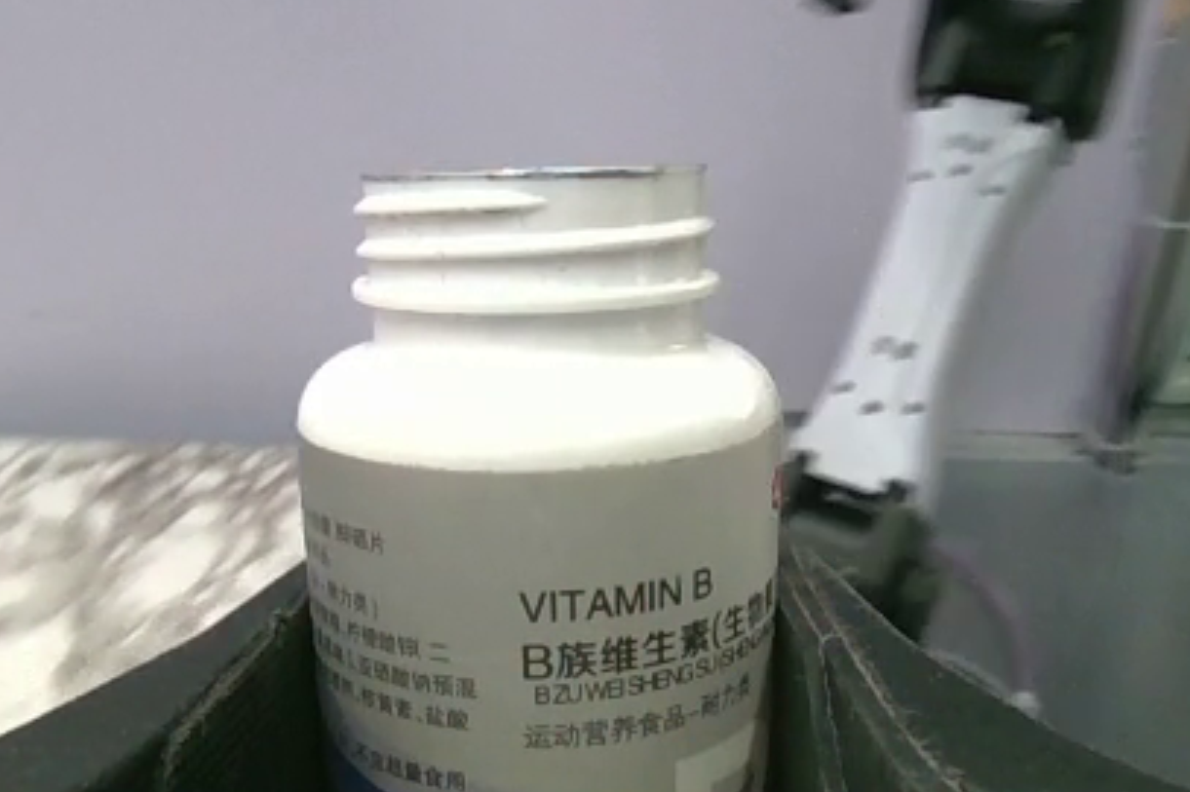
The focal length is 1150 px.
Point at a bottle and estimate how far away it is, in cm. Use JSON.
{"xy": [548, 480], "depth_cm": 9.8}
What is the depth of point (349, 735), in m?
0.113
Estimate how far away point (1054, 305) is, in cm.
80.4
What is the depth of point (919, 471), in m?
0.510
